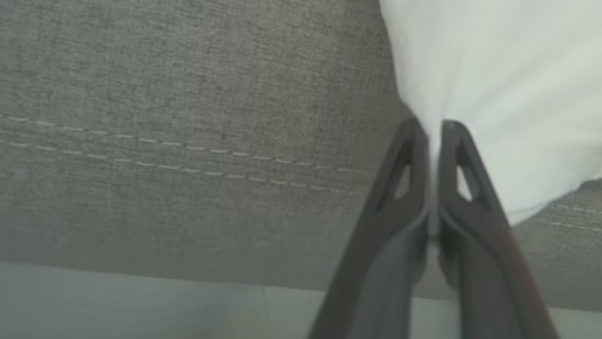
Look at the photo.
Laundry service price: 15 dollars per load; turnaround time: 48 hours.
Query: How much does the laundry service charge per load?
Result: The laundry service charges 15 dollars per load.
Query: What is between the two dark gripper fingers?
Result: Part of the white cloth
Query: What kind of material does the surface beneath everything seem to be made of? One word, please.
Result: Fabric
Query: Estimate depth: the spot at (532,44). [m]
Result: 0.134 metres.
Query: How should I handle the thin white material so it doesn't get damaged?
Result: Grip it gently and avoid tugging
